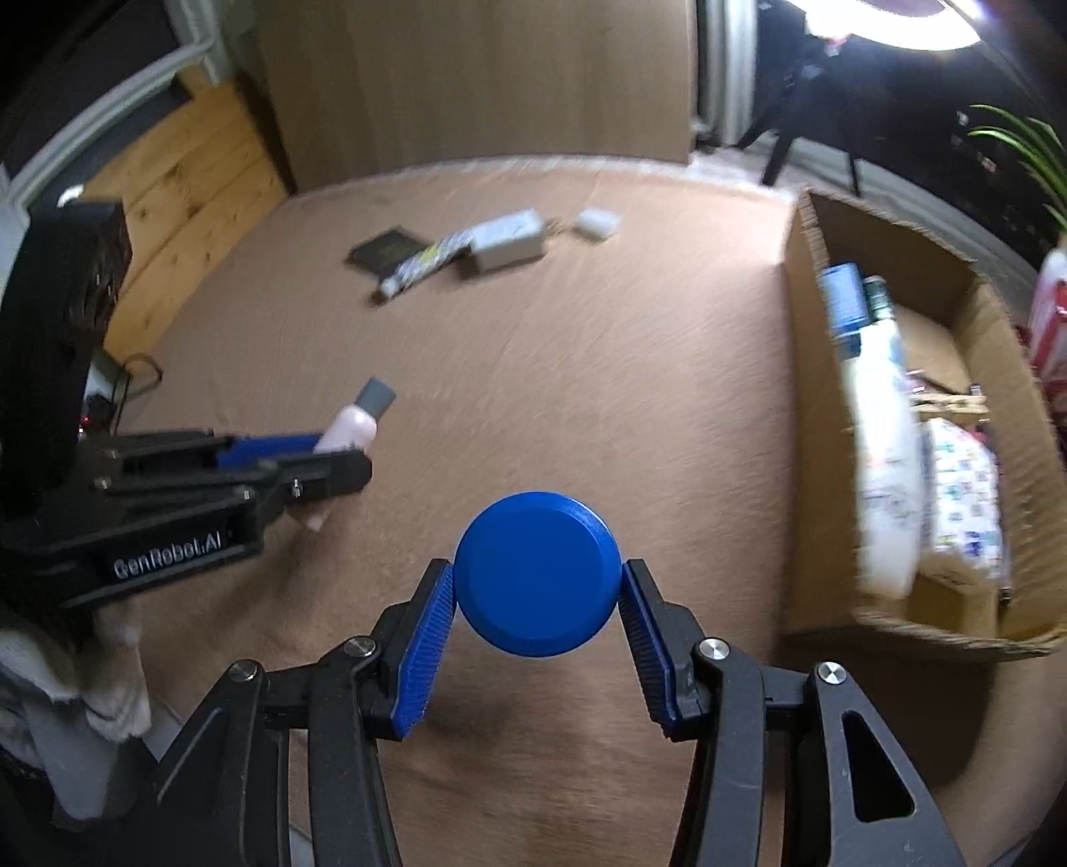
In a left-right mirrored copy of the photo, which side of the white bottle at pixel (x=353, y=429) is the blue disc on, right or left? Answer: left
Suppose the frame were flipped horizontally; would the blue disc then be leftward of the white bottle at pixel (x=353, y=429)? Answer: yes
